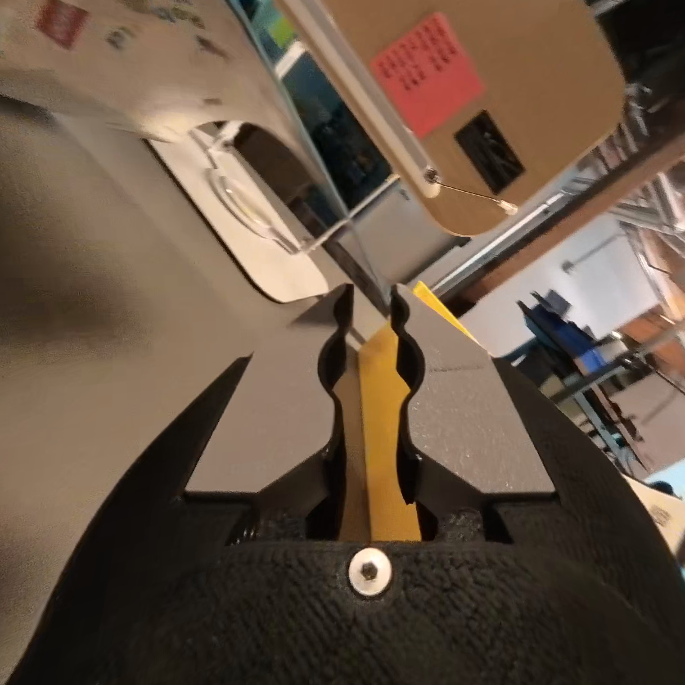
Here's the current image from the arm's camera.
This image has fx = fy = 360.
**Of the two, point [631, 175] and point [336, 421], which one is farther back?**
Point [631, 175].

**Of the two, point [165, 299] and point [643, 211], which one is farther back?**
Point [643, 211].

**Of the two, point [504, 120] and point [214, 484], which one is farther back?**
Point [504, 120].

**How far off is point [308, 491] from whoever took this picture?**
73 mm.

